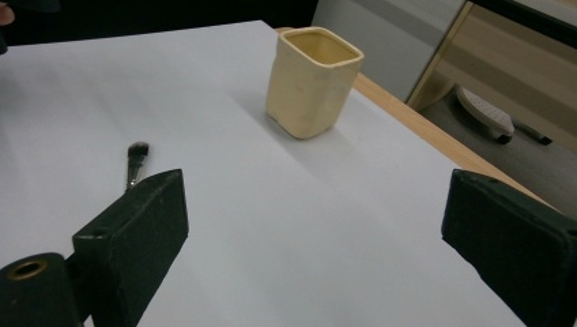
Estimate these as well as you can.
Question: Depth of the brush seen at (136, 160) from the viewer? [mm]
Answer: 298

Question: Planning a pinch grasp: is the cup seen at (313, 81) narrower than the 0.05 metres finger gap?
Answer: no

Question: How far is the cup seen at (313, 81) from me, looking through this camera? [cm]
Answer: 31.5

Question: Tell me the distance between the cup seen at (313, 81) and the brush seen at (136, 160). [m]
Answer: 0.200

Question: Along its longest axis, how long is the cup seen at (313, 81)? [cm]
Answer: 14.0

